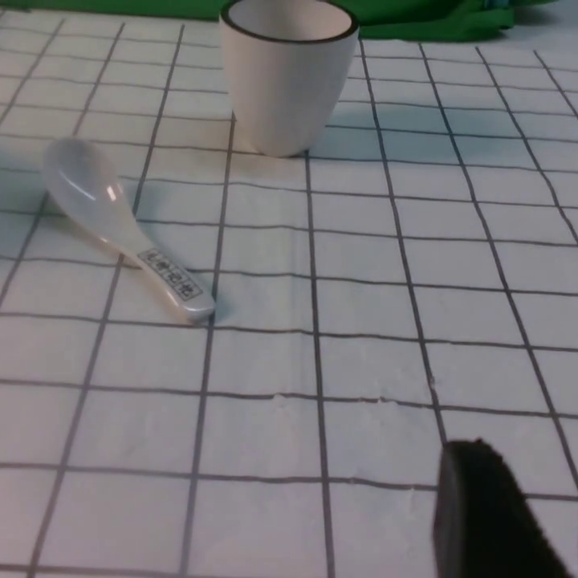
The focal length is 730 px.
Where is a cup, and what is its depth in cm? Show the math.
Location: (280, 109)
Opposite edges: (226, 78), (345, 78)
Size in the image = 345 - 226 = 119 px
Physical size ≈ 6.7 cm
Depth = focal length × physical size / size in the image = 730 × 6.7 / 119 = 41.1 cm
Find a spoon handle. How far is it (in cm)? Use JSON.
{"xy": [187, 294], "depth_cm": 33.4}
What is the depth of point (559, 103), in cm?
53.3
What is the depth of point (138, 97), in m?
0.499
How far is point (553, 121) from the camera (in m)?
0.511
